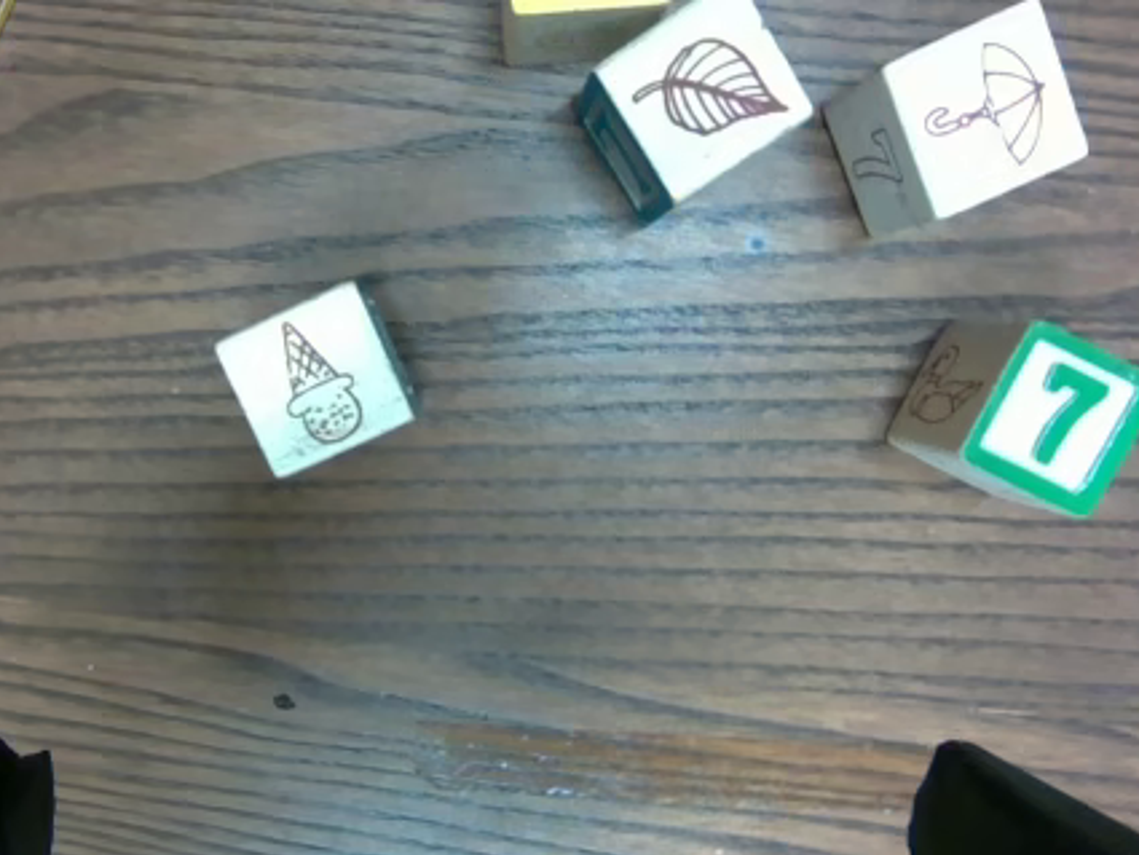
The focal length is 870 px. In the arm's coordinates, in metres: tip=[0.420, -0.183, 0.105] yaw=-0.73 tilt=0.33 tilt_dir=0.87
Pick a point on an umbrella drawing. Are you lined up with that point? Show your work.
Umbrella drawing: pixel (1009, 108)
Where the gripper would land: (448, 571)
Gap right in the picture ≈ 0.102 m
Gap up in the picture ≈ 0.096 m
Picture right, in the arm's axes = (cos(yaw), sin(yaw)) = (cos(-0.73), sin(-0.73)) = (0.745, -0.667)
Picture up, in the arm's axes = (-sin(yaw), cos(yaw)) = (0.667, 0.745)
Move = gap right × picture right + gap up × picture up = 0.102 × (0.745, -0.667) + 0.096 × (0.667, 0.745) = (0.140, 0.003) m
New position = tip + move = (0.420, -0.183) + (0.140, 0.003) = (0.560, -0.180) m
Distance to move = √(0.140² + 0.003²) = 0.140 m
Lined up (within 0.02 m)? 0.140 ≥ 0.02, so no
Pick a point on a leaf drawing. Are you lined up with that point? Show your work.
Leaf drawing: pixel (716, 92)
Where the gripper would land: (448, 571)
Gap right in the picture ≈ 0.048 m
Gap up in the picture ≈ 0.098 m
Picture right, in the arm's axes = (cos(yaw), sin(yaw)) = (cos(-0.73), sin(-0.73)) = (0.745, -0.667)
Picture up, in the arm's axes = (-sin(yaw), cos(yaw)) = (0.667, 0.745)
Move = gap right × picture right + gap up × picture up = 0.048 × (0.745, -0.667) + 0.098 × (0.667, 0.745) = (0.101, 0.041) m
New position = tip + move = (0.420, -0.183) + (0.101, 0.041) = (0.521, -0.142) m
Distance to move = √(0.101² + 0.041²) = 0.109 m
Lined up (within 0.02 m)? 0.109 ≥ 0.02, so no
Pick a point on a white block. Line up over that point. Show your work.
White block: pixel (955, 129)
Where the gripper would land: (448, 571)
Gap right in the picture ≈ 0.093 m
Gap up in the picture ≈ 0.093 m
Picture right, in the arm's axes = (cos(yaw), sin(yaw)) = (cos(-0.73), sin(-0.73)) = (0.745, -0.667)
Picture up, in the arm's axes = (-sin(yaw), cos(yaw)) = (0.667, 0.745)
Move = gap right × picture right + gap up × picture up = 0.093 × (0.745, -0.667) + 0.093 × (0.667, 0.745) = (0.131, 0.007) m
New position = tip + move = (0.420, -0.183) + (0.131, 0.007) = (0.551, -0.176) m
Distance to move = √(0.131² + 0.007²) = 0.131 m
Lined up before moving (within 0.02 m)? 0.131 ≥ 0.02, so no
